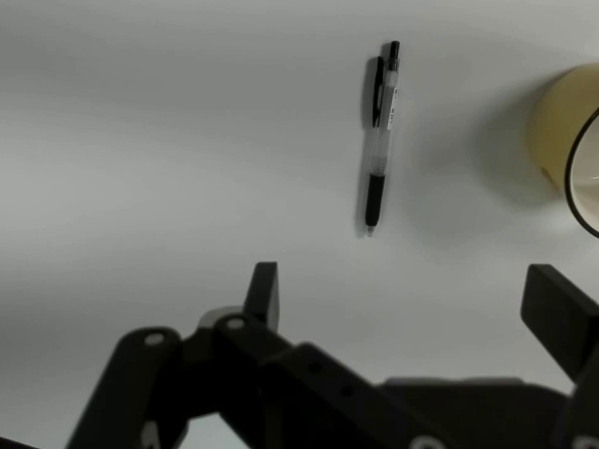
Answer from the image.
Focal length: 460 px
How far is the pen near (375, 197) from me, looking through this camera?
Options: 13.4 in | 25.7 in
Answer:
13.4 in
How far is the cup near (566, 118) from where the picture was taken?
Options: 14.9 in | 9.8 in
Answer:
9.8 in
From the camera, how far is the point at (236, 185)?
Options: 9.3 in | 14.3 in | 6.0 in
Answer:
14.3 in
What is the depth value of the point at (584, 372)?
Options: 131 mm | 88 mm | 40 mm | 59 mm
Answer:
88 mm
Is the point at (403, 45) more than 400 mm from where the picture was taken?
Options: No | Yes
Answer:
No
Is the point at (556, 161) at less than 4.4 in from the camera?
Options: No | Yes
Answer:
No
